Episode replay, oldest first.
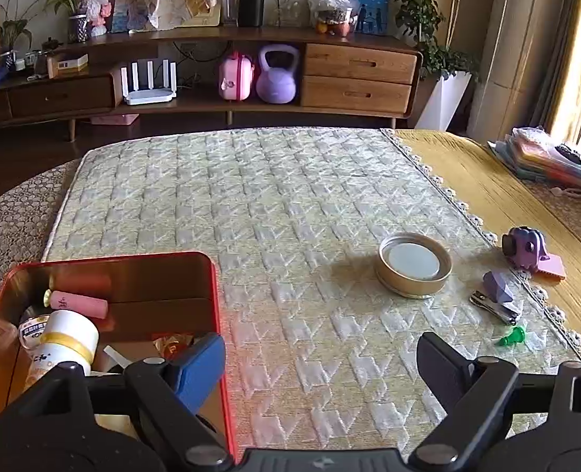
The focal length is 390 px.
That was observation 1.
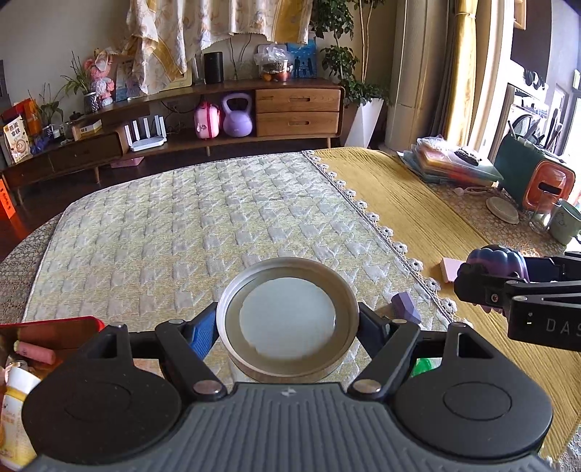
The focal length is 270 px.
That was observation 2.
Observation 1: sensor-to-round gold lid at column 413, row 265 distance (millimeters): 368
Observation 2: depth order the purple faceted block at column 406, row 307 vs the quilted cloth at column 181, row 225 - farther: quilted cloth
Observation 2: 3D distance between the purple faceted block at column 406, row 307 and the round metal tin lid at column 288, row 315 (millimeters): 167
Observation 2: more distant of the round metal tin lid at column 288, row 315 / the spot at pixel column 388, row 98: spot at pixel column 388, row 98
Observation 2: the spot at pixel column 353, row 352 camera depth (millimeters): 230
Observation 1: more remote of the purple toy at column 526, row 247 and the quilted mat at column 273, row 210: quilted mat
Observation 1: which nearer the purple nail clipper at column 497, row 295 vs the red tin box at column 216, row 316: red tin box
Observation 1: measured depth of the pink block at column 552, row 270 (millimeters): 389
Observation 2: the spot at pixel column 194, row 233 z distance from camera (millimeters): 354
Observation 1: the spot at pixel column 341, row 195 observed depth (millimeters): 496
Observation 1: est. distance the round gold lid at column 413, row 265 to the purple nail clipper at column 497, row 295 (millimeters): 94
